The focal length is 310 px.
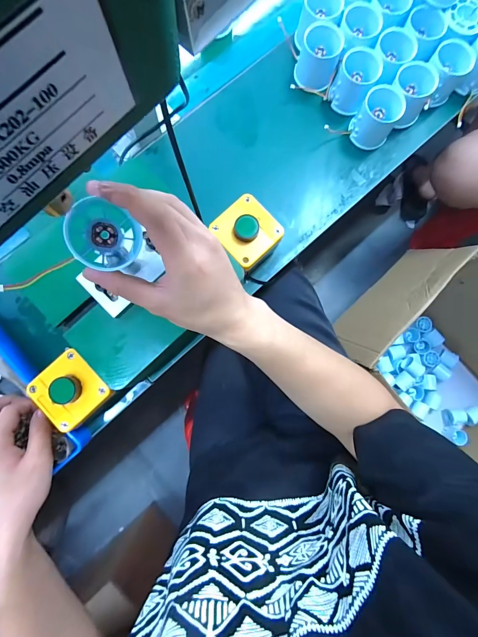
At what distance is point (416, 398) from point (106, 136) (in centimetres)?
119.4

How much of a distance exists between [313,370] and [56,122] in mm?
295

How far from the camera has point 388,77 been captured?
400mm

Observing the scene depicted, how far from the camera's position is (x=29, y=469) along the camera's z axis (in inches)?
11.85

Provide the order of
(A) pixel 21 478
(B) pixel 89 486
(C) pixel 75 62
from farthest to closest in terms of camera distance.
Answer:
(B) pixel 89 486, (A) pixel 21 478, (C) pixel 75 62

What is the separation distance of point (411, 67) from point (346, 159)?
0.126 meters

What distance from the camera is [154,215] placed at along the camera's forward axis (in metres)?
0.211

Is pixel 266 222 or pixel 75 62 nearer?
pixel 75 62

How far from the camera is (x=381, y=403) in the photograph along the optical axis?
0.359 metres

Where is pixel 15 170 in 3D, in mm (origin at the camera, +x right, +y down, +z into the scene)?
(-57, -38, 78)

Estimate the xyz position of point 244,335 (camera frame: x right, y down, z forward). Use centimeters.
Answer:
(0.5, 1.6, 28.8)

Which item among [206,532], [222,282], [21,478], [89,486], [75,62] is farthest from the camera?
[89,486]

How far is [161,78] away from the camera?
9.3 cm

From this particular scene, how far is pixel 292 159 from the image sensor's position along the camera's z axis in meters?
0.430

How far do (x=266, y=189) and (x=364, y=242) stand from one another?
2.682ft

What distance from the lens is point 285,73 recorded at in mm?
433

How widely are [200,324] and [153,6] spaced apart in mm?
214

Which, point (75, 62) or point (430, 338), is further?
point (430, 338)

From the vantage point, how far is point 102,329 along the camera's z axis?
329 mm

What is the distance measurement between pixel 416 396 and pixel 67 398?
1.085 m

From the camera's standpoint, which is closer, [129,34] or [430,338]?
[129,34]

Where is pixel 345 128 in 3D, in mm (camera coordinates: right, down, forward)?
(152, -270, 433)

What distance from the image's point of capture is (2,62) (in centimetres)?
6.0
